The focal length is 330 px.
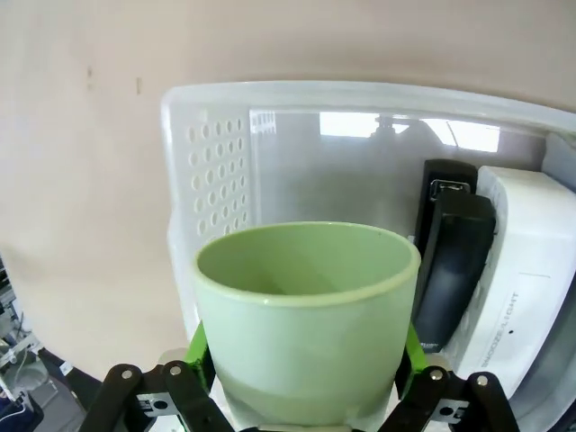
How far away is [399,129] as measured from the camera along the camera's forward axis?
180mm

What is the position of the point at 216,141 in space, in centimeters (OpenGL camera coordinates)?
(-3.9, 4.4, -17.0)

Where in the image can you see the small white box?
(526,297)

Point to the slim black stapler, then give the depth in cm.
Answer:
[453,261], 13.8 cm

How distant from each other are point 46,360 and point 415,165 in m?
2.139

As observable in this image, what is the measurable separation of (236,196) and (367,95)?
0.362 ft

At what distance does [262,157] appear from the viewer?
21.2cm

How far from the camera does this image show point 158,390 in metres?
0.092

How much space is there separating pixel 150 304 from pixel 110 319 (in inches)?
3.47

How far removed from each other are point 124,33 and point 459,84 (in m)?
0.242

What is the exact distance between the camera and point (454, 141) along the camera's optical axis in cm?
17.3

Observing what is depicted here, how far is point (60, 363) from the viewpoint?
144.7cm

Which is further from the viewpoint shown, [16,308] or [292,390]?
[16,308]

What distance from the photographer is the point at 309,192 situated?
212mm

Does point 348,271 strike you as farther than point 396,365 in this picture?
Yes

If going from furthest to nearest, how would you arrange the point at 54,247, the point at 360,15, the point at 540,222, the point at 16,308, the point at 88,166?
1. the point at 16,308
2. the point at 54,247
3. the point at 88,166
4. the point at 360,15
5. the point at 540,222

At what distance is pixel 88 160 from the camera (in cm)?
25.7

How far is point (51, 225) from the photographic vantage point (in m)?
0.310

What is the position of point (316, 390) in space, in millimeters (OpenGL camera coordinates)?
(8, -47, -84)
